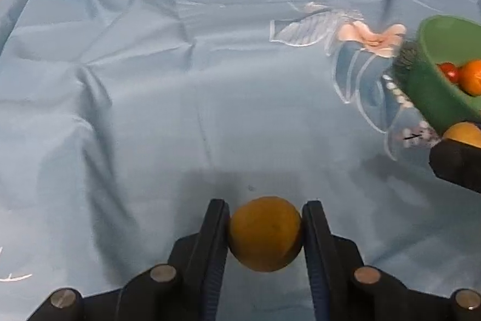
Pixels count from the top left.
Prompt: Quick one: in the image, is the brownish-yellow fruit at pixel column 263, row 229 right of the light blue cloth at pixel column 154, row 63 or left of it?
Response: right

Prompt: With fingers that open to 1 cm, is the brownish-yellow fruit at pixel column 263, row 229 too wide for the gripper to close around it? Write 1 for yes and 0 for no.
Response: 1

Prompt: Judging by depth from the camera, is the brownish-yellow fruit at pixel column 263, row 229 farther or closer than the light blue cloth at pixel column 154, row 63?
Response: closer

